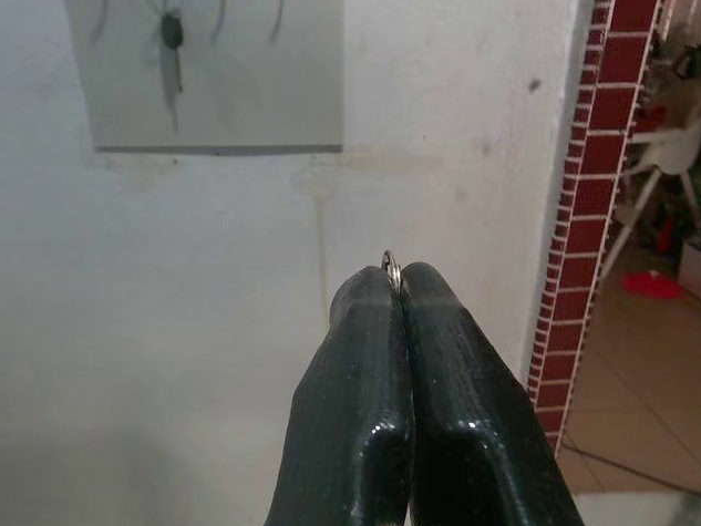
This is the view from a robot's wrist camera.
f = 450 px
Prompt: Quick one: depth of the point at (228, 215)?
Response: The camera is 56.1 centimeters from the point at (228, 215).

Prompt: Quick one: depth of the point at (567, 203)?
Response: The camera is 55.4 centimeters from the point at (567, 203).

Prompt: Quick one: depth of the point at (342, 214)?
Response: The camera is 56.6 centimeters from the point at (342, 214).

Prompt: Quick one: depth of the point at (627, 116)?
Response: The camera is 50.8 centimeters from the point at (627, 116).

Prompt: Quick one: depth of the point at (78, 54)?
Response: The camera is 48.0 centimeters from the point at (78, 54).

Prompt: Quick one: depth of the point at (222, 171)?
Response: The camera is 53.7 centimeters from the point at (222, 171).

